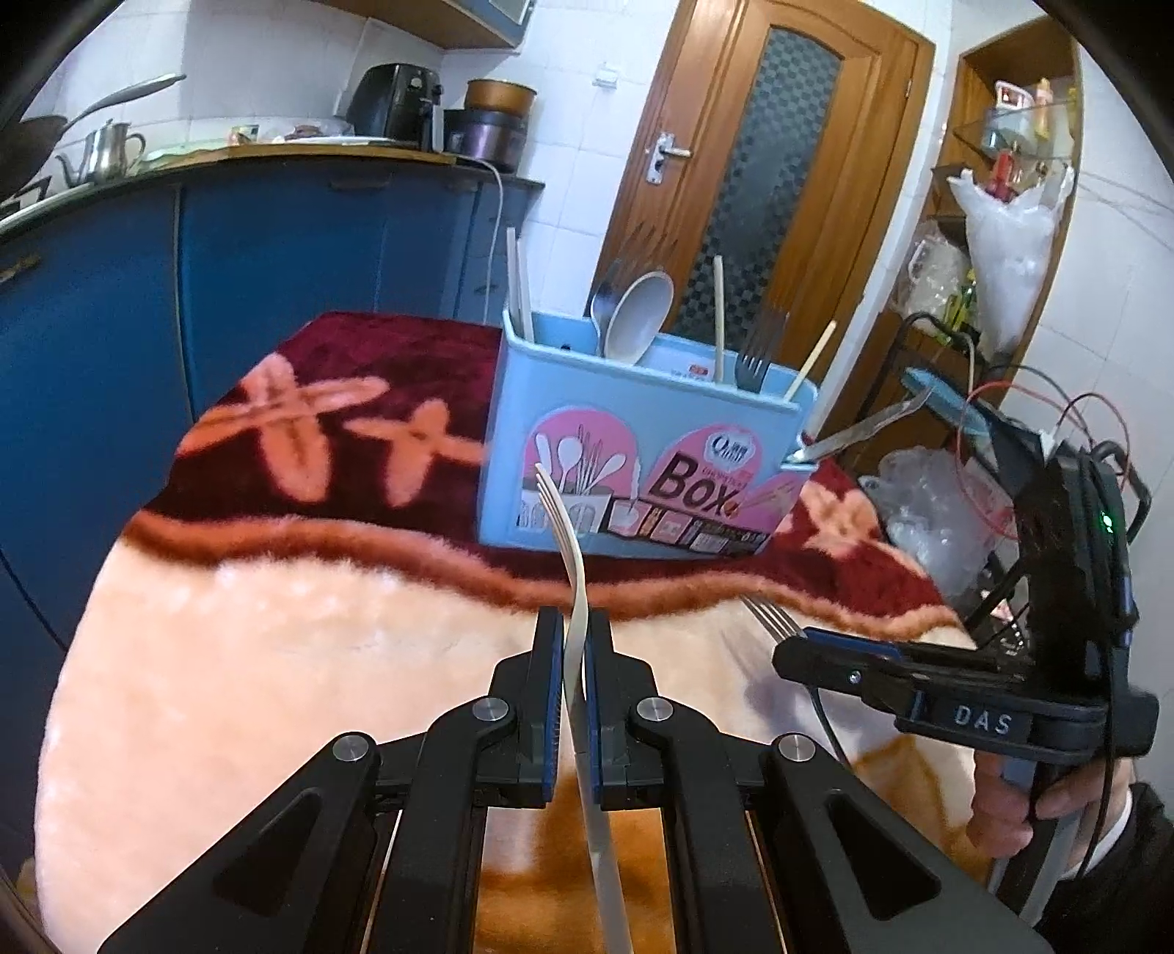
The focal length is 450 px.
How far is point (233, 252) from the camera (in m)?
0.421
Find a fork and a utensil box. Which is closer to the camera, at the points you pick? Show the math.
Fork: at (605, 856), depth ≈ 8.5 cm
Utensil box: at (666, 461), depth ≈ 20.8 cm
Compare the depths: 8.5 < 20.8
Closer: fork
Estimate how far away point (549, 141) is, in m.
1.157
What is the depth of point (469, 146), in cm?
100.2
